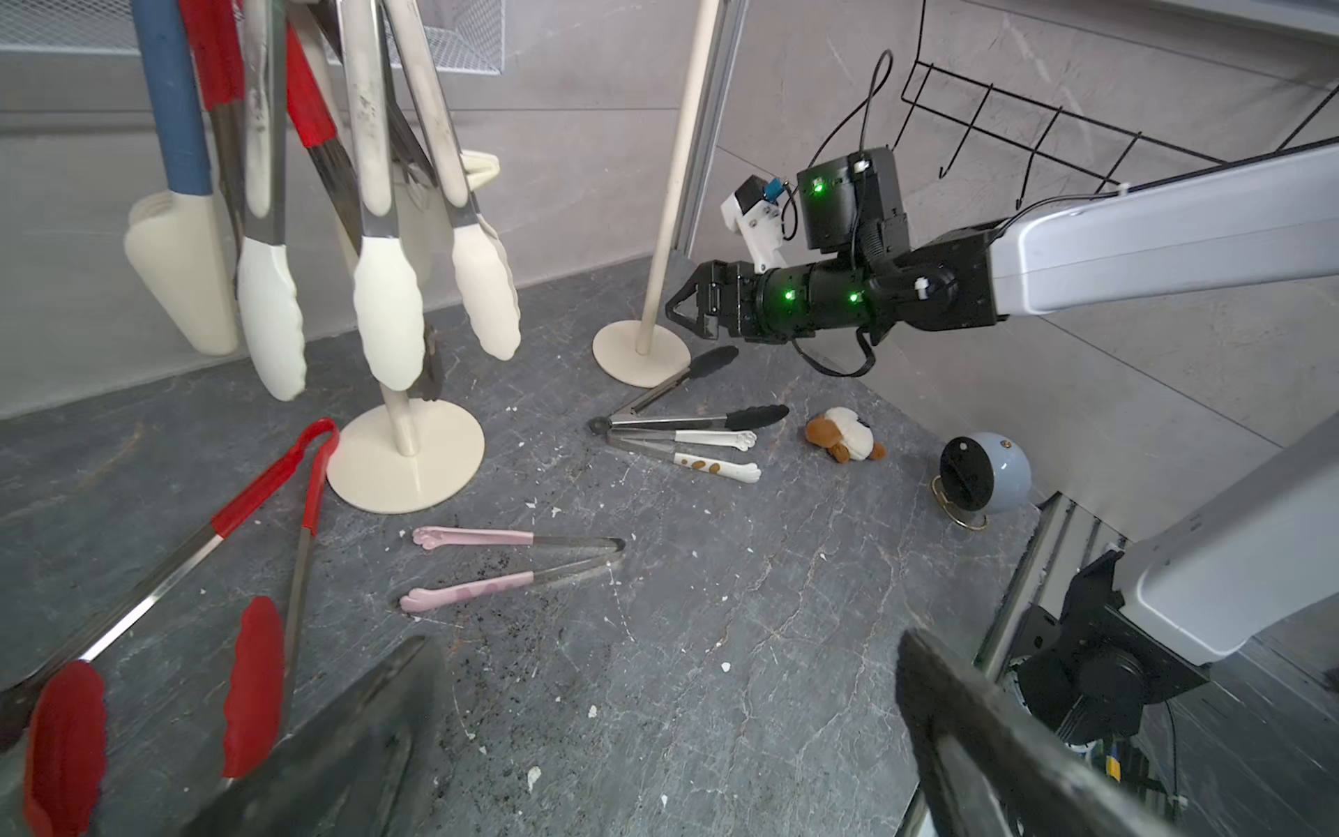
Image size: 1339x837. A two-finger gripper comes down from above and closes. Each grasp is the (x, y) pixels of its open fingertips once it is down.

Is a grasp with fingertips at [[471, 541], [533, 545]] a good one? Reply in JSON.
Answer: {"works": false, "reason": "too_narrow"}

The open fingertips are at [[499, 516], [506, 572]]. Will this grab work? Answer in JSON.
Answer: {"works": true}

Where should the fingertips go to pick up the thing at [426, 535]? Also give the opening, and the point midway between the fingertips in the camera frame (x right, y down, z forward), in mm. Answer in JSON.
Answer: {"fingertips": [[451, 516], [481, 568]], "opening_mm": 60, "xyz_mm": [-180, 118, 416]}

